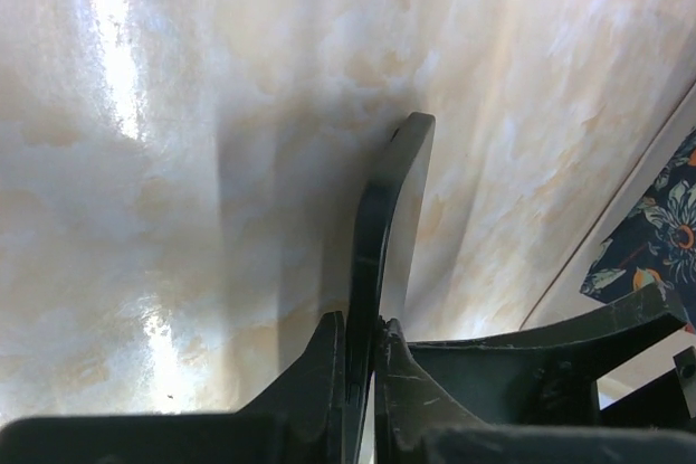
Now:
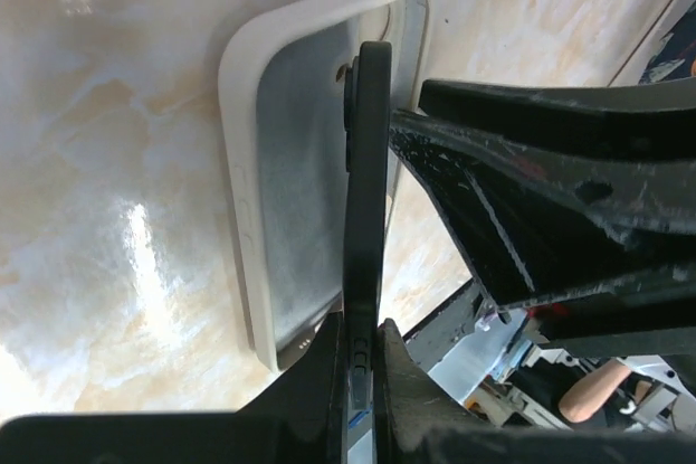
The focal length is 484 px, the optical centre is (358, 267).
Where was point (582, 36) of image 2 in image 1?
[465, 289]
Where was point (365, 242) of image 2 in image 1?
moved
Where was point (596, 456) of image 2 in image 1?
on the gripper
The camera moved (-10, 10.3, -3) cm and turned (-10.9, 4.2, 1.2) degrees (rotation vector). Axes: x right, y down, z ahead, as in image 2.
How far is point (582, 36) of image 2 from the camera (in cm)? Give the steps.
Same point in image 1: (465, 289)
Lens distortion: small
Corrected for the turn = (465, 289) rotated by (10.9, -4.2, -1.2) degrees = (429, 195)
Shift in y = 195 - 36 = 159 px
Pixels from centre = 195 - 267 = -72 px
Depth = (focal length * move down - pixels from centre * move ahead) / shift = (484 * 10.3 - (-72) * (-3)) / 159 = (4985.2 - 216) / 159 = 4769.2 / 159 = 30.0 cm
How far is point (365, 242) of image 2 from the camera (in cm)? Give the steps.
Same point in image 1: it moved, so can't triangulate
Depth ~ 11.2 cm
